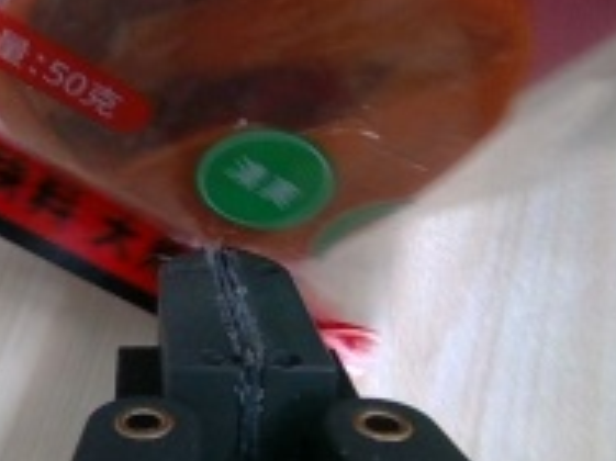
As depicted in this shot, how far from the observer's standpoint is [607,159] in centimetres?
17.4

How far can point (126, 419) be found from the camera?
0.067 meters

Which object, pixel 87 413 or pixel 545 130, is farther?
pixel 545 130

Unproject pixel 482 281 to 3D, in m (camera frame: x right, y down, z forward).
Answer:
(0.033, 0.010, 0.151)

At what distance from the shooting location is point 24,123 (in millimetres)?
99

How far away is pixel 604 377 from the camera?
14.9cm

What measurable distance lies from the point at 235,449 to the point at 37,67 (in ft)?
0.188

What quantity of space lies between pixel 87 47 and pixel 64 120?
0.037ft

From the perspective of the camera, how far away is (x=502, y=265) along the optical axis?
154mm

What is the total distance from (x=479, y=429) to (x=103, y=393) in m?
0.068

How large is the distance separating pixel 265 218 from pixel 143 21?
0.107 feet

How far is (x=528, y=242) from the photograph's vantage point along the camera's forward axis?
0.158 m

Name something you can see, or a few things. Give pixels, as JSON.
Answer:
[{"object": "packet", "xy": [232, 51]}]

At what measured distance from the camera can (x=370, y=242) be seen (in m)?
0.147

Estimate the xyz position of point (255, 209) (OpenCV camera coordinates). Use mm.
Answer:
(-8, -3, 104)

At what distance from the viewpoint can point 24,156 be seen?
10.0 cm

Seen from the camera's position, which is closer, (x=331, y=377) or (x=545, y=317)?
(x=331, y=377)

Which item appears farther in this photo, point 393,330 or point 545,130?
point 545,130
